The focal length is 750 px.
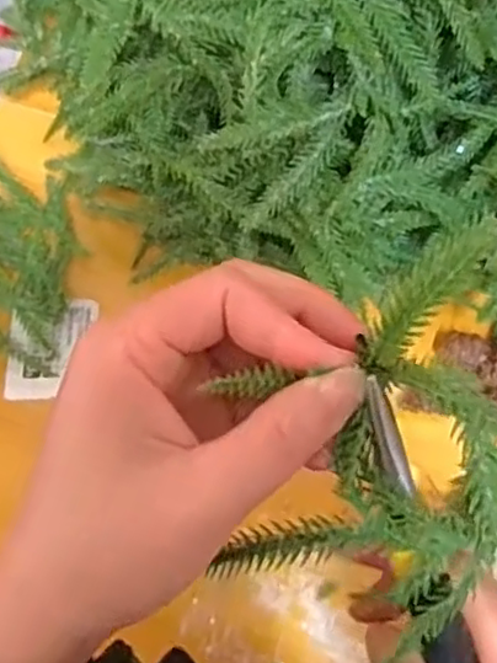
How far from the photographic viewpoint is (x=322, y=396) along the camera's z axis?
19.6 cm

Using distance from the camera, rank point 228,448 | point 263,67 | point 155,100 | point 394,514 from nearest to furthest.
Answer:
point 228,448 < point 394,514 < point 263,67 < point 155,100

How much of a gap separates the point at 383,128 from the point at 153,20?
0.113m

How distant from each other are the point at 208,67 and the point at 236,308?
17.9 cm

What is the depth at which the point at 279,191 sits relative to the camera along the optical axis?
1.096ft

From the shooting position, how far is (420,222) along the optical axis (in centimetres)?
39.5

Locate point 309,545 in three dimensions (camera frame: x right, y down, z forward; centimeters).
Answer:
(1.7, 6.0, 21.5)

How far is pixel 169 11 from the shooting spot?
325mm

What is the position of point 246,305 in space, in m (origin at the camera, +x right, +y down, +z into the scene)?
(0.000, -0.007, 0.198)

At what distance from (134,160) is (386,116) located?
0.145 metres

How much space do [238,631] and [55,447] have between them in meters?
0.227

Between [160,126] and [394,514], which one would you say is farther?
[160,126]

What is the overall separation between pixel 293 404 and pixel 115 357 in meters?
0.047

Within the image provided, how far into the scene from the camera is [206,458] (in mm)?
192

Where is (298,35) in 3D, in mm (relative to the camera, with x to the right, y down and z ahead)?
(20, -122, 302)

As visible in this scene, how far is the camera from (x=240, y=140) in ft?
1.038

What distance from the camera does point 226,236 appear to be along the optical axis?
38.7 centimetres

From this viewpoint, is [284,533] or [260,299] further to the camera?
[284,533]

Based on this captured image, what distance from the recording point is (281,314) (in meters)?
0.199

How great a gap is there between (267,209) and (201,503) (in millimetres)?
177

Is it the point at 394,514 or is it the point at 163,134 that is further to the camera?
the point at 163,134

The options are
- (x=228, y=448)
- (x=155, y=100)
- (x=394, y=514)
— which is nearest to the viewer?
(x=228, y=448)

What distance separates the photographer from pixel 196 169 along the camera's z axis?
36.7cm
